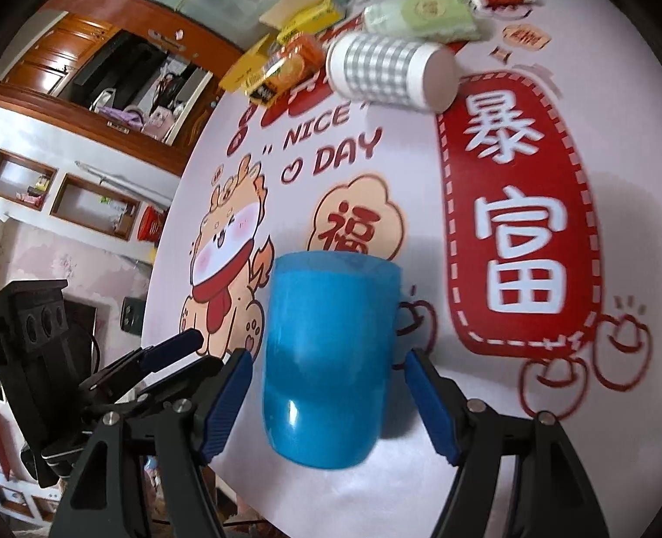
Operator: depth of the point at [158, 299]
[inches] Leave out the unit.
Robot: 17.8
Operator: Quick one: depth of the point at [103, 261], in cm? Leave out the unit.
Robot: 123.3
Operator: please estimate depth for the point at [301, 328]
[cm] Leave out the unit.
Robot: 10.9
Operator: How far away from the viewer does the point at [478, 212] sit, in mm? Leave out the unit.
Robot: 135
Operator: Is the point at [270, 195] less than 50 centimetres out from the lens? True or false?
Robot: true
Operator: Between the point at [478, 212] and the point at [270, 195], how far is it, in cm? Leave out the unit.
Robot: 20.6
